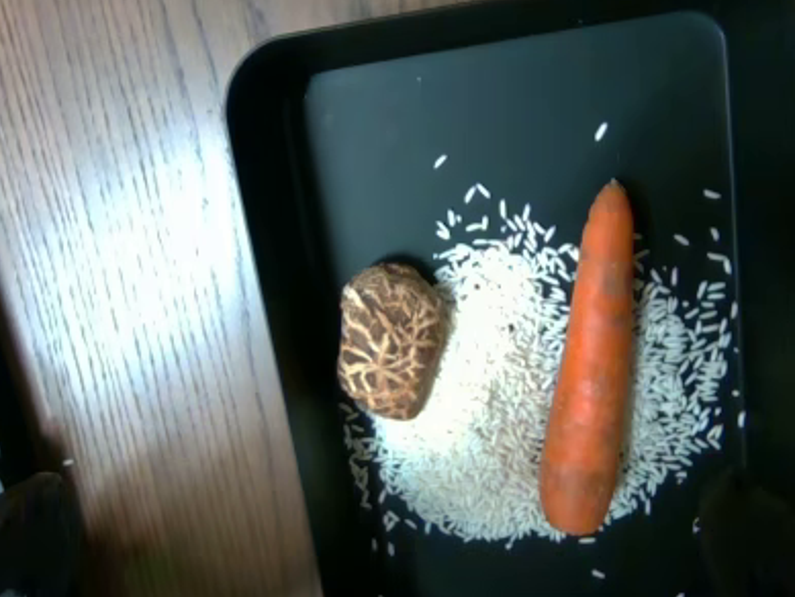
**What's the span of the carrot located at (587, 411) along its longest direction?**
13.3 cm

